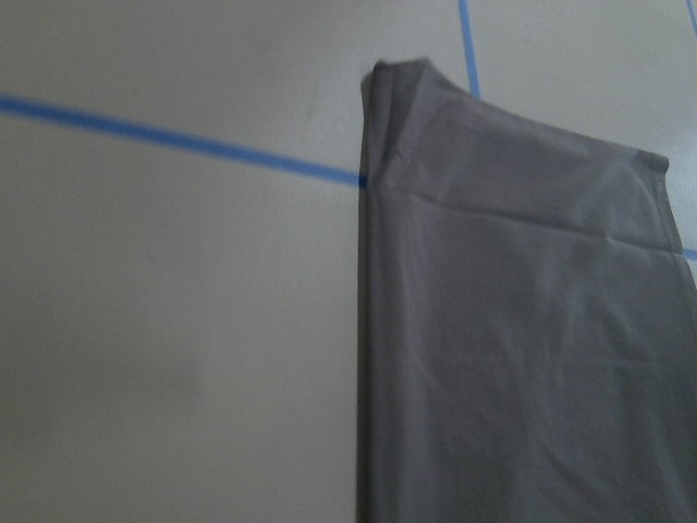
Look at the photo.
Which one's further back, the spot at pixel (388, 367) or the spot at pixel (498, 279)? Use a full sentence. -> Between the spot at pixel (388, 367) and the spot at pixel (498, 279), the one lying at greater depth is the spot at pixel (498, 279).
Estimate the distance from the camera to the spot at pixel (24, 39). Use a full sentence. -> From the lens, the spot at pixel (24, 39) is about 26.1 centimetres away.
What's the length of the vector from the spot at pixel (278, 167) to the spot at pixel (498, 279)? Use a full sentence. -> The 3D distance between the spot at pixel (278, 167) and the spot at pixel (498, 279) comes to 17.2 centimetres.
The spot at pixel (644, 460) is it farther from camera than the spot at pixel (12, 34)? -> yes
Has the spot at pixel (278, 167) got more than 16 centimetres of space between it and the camera? -> yes
